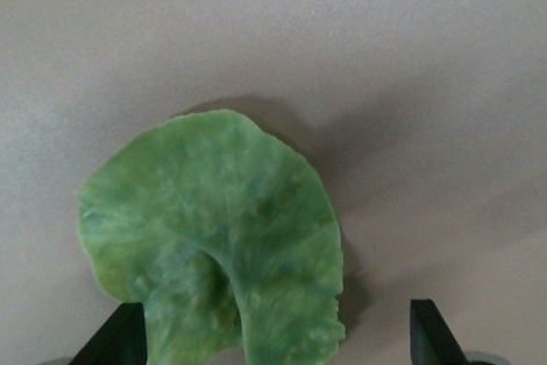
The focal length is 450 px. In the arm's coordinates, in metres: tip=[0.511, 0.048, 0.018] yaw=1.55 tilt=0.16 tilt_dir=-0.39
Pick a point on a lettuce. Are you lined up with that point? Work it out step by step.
Lettuce: at (219, 252)
Where the gripper would land: (284, 275)
Gap right in the picture ≈ -0.028 m
Gap up in the picture ≈ 0.008 m
Picture right, in the arm's axes = (cos(yaw), sin(yaw)) = (cos(1.55), sin(1.55)) = (0.021, 1.000)
Picture up, in the arm's axes = (-sin(yaw), cos(yaw)) = (-1.000, 0.021)
Move = gap right * picture right + gap up * picture up = -0.028 * (0.021, 1.000) + 0.008 * (-1.000, 0.021) = (-0.009, -0.028) m
New position = tip + move = (0.511, 0.048) + (-0.009, -0.028) = (0.502, 0.020) m
Distance to move = sqrt((-0.009)^2 + (-0.028)^2) = 0.029 m
Lined up (within 0.02 m)? 0.029 >= 0.02, so no
